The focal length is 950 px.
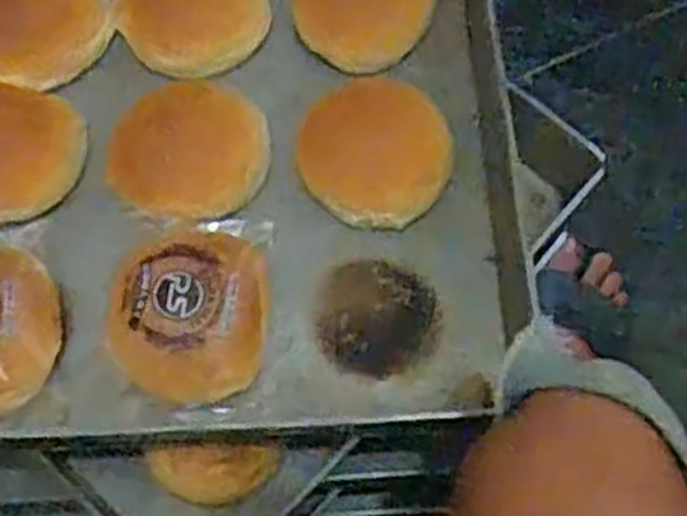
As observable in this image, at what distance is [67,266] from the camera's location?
2.013 ft

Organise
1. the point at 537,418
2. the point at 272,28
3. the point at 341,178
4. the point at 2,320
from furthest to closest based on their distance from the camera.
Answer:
the point at 272,28 → the point at 341,178 → the point at 2,320 → the point at 537,418

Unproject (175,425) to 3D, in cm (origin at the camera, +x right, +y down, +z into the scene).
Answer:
(-10.0, 10.0, 57.1)

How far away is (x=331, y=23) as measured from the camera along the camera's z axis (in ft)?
2.292

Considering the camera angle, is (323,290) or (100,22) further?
(100,22)

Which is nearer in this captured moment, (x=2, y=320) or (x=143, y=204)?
(x=2, y=320)

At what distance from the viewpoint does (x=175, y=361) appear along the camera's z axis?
567 mm

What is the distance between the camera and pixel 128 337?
0.565 metres

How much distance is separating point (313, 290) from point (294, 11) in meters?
0.219

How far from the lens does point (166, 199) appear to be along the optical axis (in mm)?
632

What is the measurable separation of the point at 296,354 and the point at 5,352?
0.172m

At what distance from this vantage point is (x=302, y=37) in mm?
697

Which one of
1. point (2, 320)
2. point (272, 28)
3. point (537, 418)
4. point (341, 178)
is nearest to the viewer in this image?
point (537, 418)

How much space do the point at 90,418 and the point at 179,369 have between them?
0.060m

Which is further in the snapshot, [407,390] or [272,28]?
[272,28]

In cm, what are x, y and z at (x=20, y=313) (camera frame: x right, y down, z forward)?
(-19.0, 3.3, 56.4)

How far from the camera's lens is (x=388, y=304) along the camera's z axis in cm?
61.7

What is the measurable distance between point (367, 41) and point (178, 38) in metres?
0.137

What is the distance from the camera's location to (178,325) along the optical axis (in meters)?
0.566

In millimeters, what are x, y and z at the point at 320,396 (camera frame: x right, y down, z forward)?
(-14, 86, 590)

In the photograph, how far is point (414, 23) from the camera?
70.2 cm

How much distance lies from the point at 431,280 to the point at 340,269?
6.1 cm
